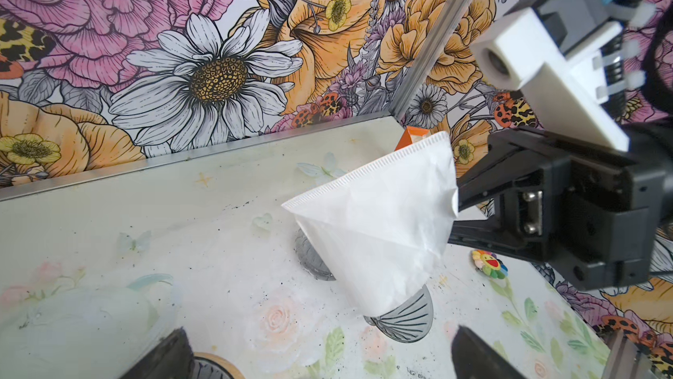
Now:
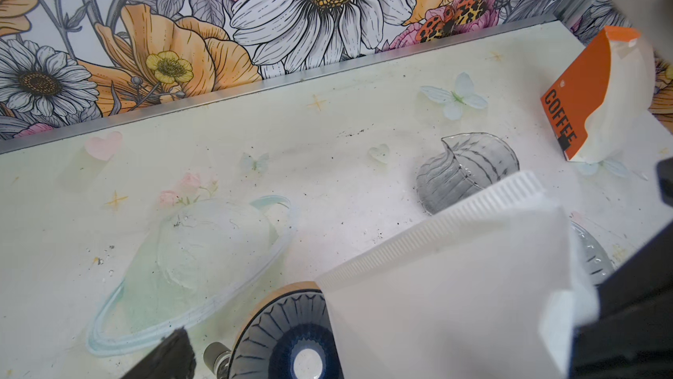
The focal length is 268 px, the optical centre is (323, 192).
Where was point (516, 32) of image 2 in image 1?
[365, 123]
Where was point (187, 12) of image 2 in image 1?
[57, 100]
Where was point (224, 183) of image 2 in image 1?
[94, 268]
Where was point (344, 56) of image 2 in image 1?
[231, 138]
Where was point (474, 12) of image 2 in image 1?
[334, 108]
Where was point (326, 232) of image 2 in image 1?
[212, 303]
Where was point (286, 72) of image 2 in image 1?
[172, 151]
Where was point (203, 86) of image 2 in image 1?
[73, 166]
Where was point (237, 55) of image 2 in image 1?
[117, 137]
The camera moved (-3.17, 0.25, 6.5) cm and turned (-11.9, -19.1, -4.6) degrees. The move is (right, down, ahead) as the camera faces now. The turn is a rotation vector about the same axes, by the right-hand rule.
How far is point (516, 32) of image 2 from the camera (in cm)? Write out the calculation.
Match in image 1: (365, 123)
Lens distortion: small, but non-square pixels can throw off triangulation
Depth by eye ≈ 56.1 cm
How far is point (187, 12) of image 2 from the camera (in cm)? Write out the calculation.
Match in image 1: (57, 100)
Lens distortion: small, but non-square pixels can throw off triangulation
Depth by eye ≈ 36.5 cm
